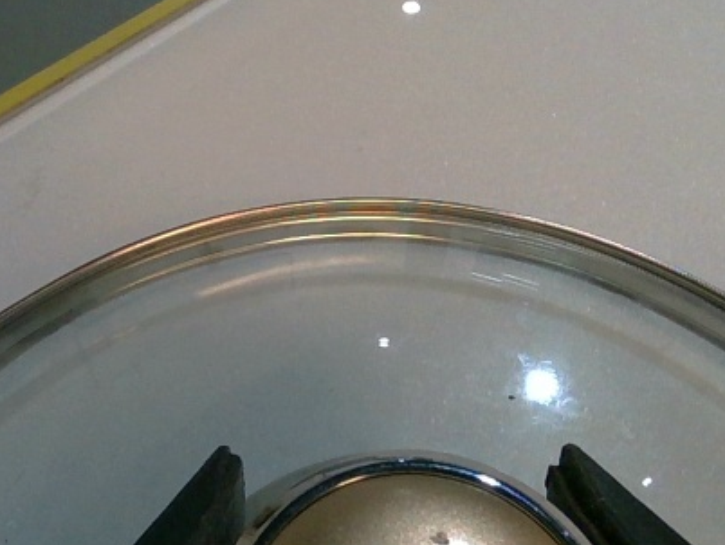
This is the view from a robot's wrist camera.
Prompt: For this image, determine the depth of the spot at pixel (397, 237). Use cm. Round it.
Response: Somewhere near 20 cm.

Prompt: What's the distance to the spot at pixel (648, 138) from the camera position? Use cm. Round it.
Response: The spot at pixel (648, 138) sits about 24 cm away.

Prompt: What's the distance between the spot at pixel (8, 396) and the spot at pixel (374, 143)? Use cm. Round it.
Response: Close to 13 cm.

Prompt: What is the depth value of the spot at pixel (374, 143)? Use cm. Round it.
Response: It's about 23 cm away.

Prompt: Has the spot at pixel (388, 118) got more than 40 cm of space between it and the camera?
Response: No

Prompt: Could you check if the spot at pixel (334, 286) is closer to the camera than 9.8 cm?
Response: No

